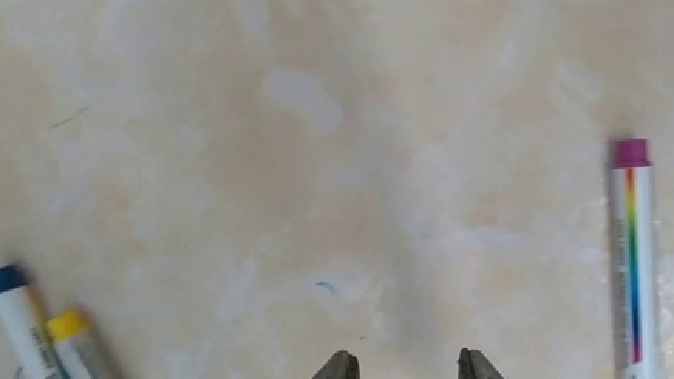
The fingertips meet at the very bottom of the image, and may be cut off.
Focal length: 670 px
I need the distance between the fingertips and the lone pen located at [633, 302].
About 7.9 centimeters from the lone pen located at [633, 302].
